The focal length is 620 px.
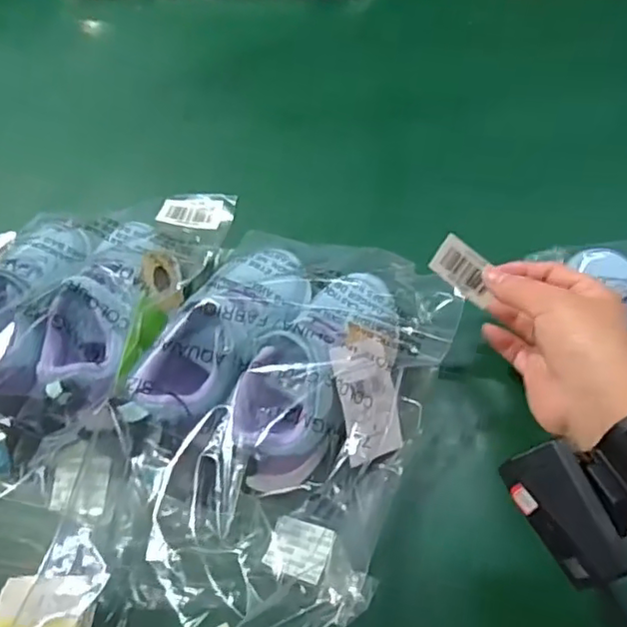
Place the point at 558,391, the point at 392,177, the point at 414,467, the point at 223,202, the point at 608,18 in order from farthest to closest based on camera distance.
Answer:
the point at 608,18
the point at 392,177
the point at 223,202
the point at 414,467
the point at 558,391

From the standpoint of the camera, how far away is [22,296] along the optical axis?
43.5cm

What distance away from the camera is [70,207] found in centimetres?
57.6

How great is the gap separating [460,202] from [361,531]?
1.060ft

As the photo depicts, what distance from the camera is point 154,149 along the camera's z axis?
618mm

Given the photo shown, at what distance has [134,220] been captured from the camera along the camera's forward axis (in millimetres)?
503

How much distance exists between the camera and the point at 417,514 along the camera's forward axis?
391 millimetres

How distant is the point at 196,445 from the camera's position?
361 mm

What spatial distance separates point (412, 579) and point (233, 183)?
0.380 meters

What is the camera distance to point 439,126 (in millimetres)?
614

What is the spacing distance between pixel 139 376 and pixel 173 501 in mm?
84

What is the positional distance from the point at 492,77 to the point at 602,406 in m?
0.445

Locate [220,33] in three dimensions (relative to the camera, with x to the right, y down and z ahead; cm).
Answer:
(-10.2, -30.8, 70.8)

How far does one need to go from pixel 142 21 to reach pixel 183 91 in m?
0.132

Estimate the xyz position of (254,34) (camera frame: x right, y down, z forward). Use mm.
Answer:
(-65, -305, 703)

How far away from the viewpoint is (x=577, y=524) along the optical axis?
0.288 metres

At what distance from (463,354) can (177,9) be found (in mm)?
532

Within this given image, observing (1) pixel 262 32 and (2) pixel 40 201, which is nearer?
(2) pixel 40 201

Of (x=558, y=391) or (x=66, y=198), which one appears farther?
(x=66, y=198)

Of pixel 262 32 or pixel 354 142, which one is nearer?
pixel 354 142

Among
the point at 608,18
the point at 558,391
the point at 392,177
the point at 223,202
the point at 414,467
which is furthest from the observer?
the point at 608,18

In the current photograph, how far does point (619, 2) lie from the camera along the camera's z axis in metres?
0.687

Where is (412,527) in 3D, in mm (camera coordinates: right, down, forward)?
(64, 137, 387)
